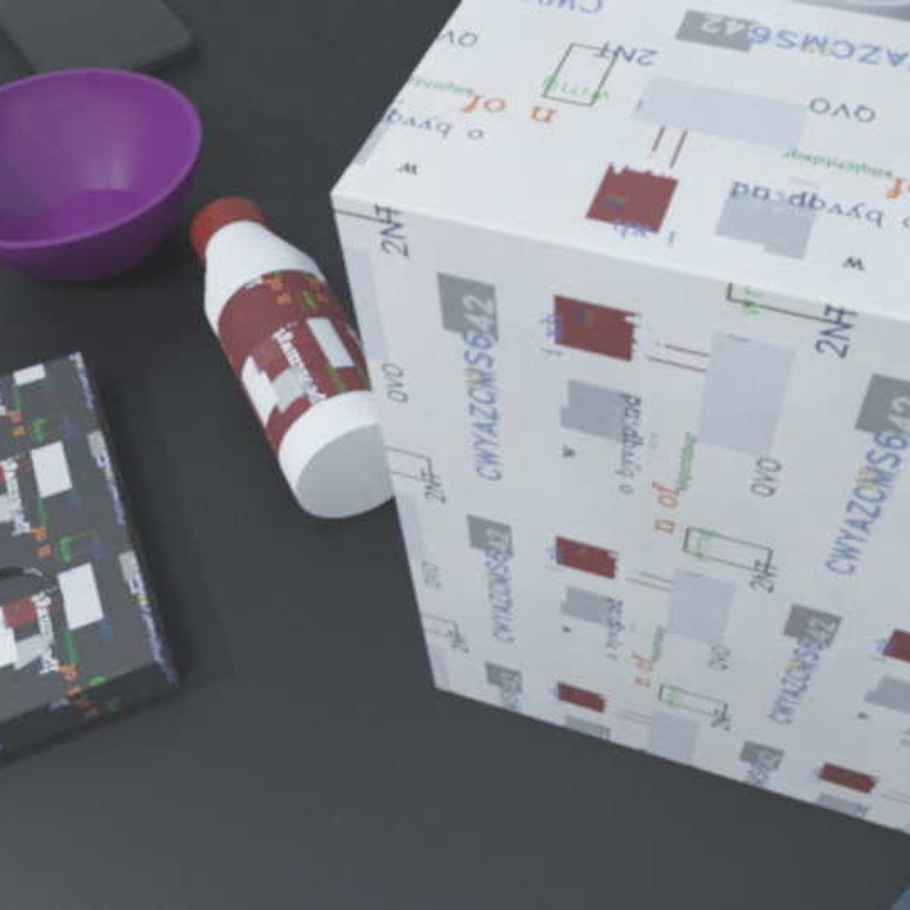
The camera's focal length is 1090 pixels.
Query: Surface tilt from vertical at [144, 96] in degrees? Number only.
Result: 20
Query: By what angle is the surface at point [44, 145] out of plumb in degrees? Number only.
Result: 34
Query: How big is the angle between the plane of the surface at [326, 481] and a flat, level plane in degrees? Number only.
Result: 90
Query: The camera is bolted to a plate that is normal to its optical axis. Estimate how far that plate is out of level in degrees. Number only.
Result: 37
